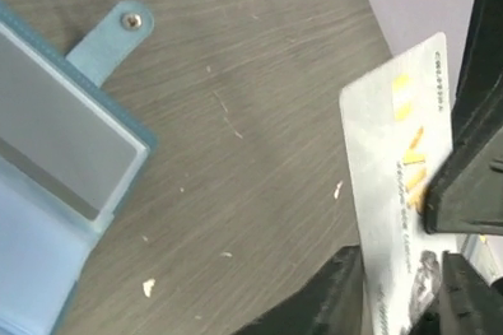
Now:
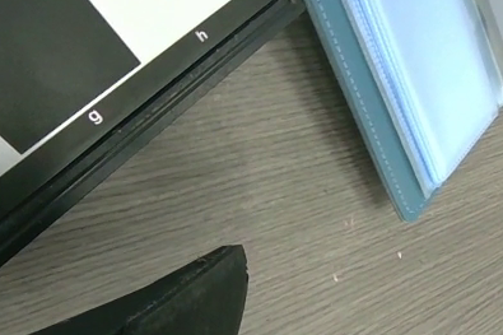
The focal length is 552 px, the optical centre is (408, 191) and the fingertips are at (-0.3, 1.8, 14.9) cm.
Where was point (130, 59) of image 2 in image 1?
out of view
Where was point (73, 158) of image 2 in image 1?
out of view
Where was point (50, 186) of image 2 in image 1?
out of view
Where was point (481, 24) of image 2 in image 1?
[30, 179]
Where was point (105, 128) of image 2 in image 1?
out of view
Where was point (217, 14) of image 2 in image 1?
out of view
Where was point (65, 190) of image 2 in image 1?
out of view
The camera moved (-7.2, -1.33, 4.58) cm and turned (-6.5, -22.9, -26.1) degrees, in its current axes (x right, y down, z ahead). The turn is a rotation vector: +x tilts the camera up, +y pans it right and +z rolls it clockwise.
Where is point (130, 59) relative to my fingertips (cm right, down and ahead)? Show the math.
Same point in image 1: out of view, so can't triangulate
Estimated depth ≈ 13.8 cm
Right of the camera = (x - centre x) × depth / focal length = (130 - 408) × 13.8 / 552 = -7.0 cm
Down from the camera = (y - centre y) × depth / focal length = (59 - 191) × 13.8 / 552 = -3.3 cm
Offset = (right, down, depth) - fingertips = (-7.0, -3.3, 13.8) - (-0.3, 1.8, 14.9) = (-6.7, -5.1, -1.1) cm
Between the fingers? no
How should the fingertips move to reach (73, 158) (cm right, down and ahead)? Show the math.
Same point in image 1: out of view, so can't triangulate
Estimated depth ≈ 13.3 cm
Right of the camera = (x - centre x) × depth / focal length = (73 - 408) × 13.3 / 552 = -8.1 cm
Down from the camera = (y - centre y) × depth / focal length = (158 - 191) × 13.3 / 552 = -0.8 cm
Offset = (right, down, depth) - fingertips = (-8.1, -0.8, 13.3) - (-0.3, 1.8, 14.9) = (-7.8, -2.6, -1.6) cm
Between the fingers? no
